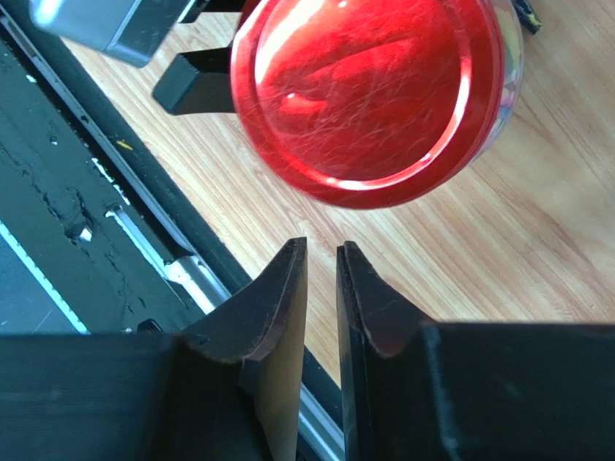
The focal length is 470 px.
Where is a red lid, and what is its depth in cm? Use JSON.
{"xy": [367, 68], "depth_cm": 10.5}
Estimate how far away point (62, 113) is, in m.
0.321
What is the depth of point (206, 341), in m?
0.073
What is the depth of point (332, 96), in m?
0.109
